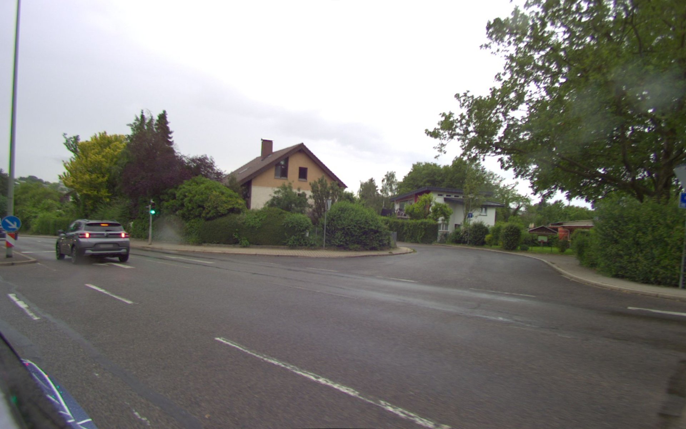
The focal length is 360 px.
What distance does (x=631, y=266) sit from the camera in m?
11.8

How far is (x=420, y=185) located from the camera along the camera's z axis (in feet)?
206

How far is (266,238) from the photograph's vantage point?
20.9m

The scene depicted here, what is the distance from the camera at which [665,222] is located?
10.4 meters

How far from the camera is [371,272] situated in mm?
12017

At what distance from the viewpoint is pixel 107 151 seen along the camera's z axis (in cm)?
3661

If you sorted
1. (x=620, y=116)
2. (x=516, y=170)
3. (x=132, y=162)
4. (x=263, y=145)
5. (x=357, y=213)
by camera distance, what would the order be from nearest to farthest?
(x=620, y=116) → (x=357, y=213) → (x=516, y=170) → (x=132, y=162) → (x=263, y=145)

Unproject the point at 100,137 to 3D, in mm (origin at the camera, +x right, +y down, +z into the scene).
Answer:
(-25567, -7974, 38464)

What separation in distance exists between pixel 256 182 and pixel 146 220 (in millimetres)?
9710

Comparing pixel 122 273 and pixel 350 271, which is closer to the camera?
pixel 122 273

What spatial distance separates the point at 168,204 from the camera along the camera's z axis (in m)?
26.7

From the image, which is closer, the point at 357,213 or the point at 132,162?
the point at 357,213

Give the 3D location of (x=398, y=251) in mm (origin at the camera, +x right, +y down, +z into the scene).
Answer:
(4482, 2697, 26283)

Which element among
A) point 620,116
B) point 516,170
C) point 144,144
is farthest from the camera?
point 144,144

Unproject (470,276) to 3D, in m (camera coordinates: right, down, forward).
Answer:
(4.42, 2.03, 11.83)

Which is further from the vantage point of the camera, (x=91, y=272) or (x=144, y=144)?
(x=144, y=144)

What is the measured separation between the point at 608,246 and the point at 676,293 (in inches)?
210

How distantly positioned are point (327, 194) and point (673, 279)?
18.0 metres

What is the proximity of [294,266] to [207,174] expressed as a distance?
729 inches

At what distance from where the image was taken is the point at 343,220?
21.5 metres

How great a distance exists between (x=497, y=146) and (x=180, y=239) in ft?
66.7

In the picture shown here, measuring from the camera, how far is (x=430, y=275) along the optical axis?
459 inches

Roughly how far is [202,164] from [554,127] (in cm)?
2577
